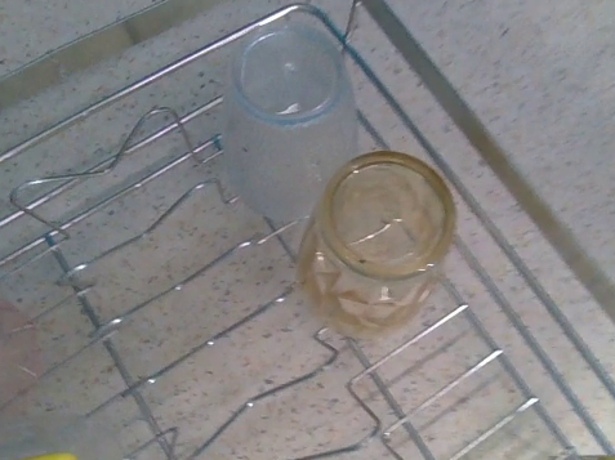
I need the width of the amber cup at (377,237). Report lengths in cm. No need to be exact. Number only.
6
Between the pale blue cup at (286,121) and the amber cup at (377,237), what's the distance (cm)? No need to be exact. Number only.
6
